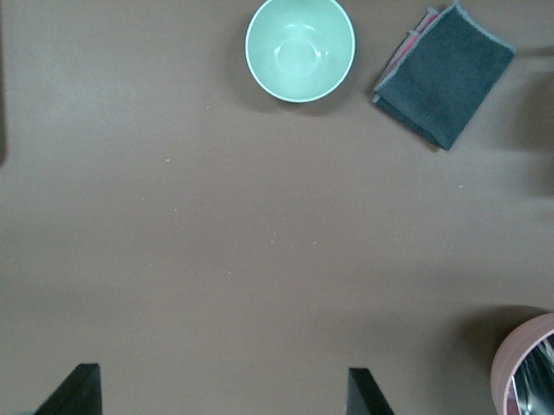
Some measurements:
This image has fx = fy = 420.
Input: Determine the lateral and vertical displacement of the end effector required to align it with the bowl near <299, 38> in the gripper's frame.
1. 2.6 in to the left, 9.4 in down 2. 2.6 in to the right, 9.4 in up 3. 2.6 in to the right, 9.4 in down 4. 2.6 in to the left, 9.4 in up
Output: 2.
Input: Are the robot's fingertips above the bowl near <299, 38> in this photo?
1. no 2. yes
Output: 1.
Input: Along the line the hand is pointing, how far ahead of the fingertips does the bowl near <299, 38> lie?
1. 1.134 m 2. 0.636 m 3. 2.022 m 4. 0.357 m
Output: 4.
